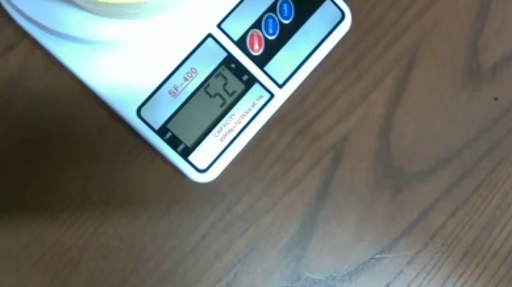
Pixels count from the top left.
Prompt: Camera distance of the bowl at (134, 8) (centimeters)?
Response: Roughly 22.1 centimeters.

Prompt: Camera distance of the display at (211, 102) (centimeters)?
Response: Roughly 26.2 centimeters.

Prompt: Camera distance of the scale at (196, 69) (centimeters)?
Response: Roughly 26.0 centimeters.

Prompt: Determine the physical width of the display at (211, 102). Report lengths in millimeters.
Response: roughly 21 millimeters

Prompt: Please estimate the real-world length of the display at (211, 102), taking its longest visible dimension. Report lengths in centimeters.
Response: My estimate is 5.1 centimeters.

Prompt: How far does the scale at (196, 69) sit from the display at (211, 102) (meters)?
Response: Roughly 0.022 meters.

